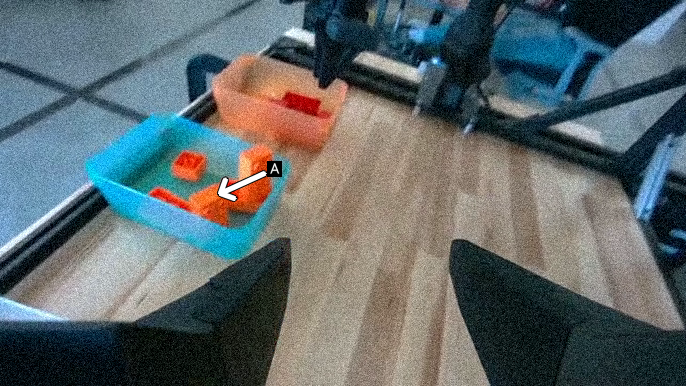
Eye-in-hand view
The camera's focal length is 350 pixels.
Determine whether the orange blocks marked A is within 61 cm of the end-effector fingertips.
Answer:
Yes
